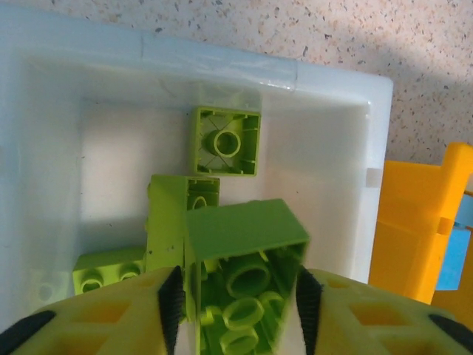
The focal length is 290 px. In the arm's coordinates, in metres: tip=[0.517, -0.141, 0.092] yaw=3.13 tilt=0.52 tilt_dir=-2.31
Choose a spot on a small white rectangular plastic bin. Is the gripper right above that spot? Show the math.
Small white rectangular plastic bin: pixel (221, 62)
Going straight down, the gripper lands at: (237, 279)
Gap right in the picture ≈ -0.008 m
Gap up in the picture ≈ 0.068 m
Picture right, in the arm's axes = (cos(yaw), sin(yaw)) = (cos(3.13), sin(3.13)) = (-1.000, 0.012)
Picture up, in the arm's axes = (-sin(yaw), cos(yaw)) = (-0.012, -1.000)
Move = gap right × picture right + gap up × picture up = -0.008 × (-1.000, 0.012) + 0.068 × (-0.012, -1.000) = (0.007, -0.068) m
New position = tip + move = (0.517, -0.141) + (0.007, -0.068) = (0.524, -0.209) m
Distance to move = √(0.007² + (-0.068)²) = 0.068 m
Lined up (within 0.02 m)? 0.068 ≥ 0.02, so no
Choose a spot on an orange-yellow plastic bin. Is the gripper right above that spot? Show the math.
Orange-yellow plastic bin: pixel (413, 222)
Going straight down, the gripper lands at: (237, 279)
Gap right in the picture ≈ 0.082 m
Gap up in the picture ≈ 0.012 m
Picture right, in the arm's axes = (cos(yaw), sin(yaw)) = (cos(3.13), sin(3.13)) = (-1.000, 0.012)
Picture up, in the arm's axes = (-sin(yaw), cos(yaw)) = (-0.012, -1.000)
Move = gap right × picture right + gap up × picture up = 0.082 × (-1.000, 0.012) + 0.012 × (-0.012, -1.000) = (-0.082, -0.011) m
New position = tip + move = (0.517, -0.141) + (-0.082, -0.011) = (0.435, -0.152) m
Distance to move = √((-0.082)² + (-0.011)²) = 0.083 m
Lined up (within 0.02 m)? 0.083 ≥ 0.02, so no
